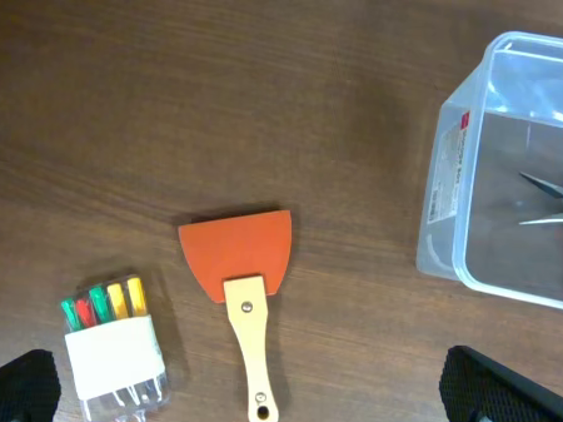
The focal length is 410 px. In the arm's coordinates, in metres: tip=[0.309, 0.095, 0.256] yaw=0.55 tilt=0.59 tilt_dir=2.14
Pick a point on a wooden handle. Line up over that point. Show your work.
Wooden handle: pixel (244, 289)
Spot straight below the gripper: (253, 306)
Gap right in the picture: about -0.008 m
Gap up in the picture: about 0.013 m
Picture right, in the arm's axes = (cos(yaw), sin(yaw)) = (cos(0.55), sin(0.55)) = (0.853, 0.523)
Picture up, in the arm's axes = (-sin(yaw), cos(yaw)) = (-0.523, 0.853)
Move = gap right * picture right + gap up * picture up = -0.008 * (0.853, 0.523) + 0.013 * (-0.523, 0.853) = (-0.014, 0.007) m
New position = tip + move = (0.309, 0.095) + (-0.014, 0.007) = (0.295, 0.102) m
Distance to move = sqrt((-0.014)^2 + 0.007^2) = 0.016 m
Lined up already (within 0.02 m)? 0.016 < 0.02, so yes
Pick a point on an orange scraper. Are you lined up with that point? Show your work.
Orange scraper: pixel (235, 248)
Spot straight below the gripper: (253, 306)
Gap right in the picture: about -0.016 m
Gap up in the picture: about 0.049 m
Picture right, in the arm's axes = (cos(yaw), sin(yaw)) = (cos(0.55), sin(0.55)) = (0.853, 0.523)
Picture up, in the arm's axes = (-sin(yaw), cos(yaw)) = (-0.523, 0.853)
Move = gap right * picture right + gap up * picture up = -0.016 * (0.853, 0.523) + 0.049 * (-0.523, 0.853) = (-0.039, 0.033) m
New position = tip + move = (0.309, 0.095) + (-0.039, 0.033) = (0.270, 0.128) m
Distance to move = sqrt((-0.039)^2 + 0.033^2) = 0.051 m
Lined up (within 0.02 m)? 0.051 >= 0.02, so no
